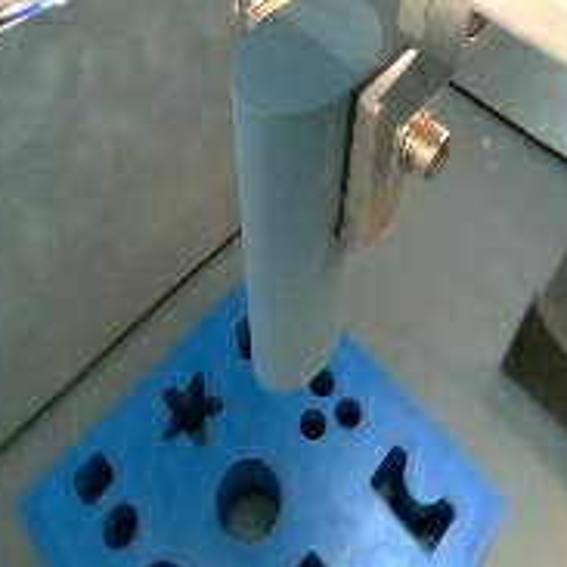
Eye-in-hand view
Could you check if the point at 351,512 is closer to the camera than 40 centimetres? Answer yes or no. yes
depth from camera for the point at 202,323 38.9 centimetres
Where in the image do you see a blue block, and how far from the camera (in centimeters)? 264,512, 36.1 centimetres
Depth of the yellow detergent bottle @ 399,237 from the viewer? not visible
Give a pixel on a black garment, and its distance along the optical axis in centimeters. can't see any black garment
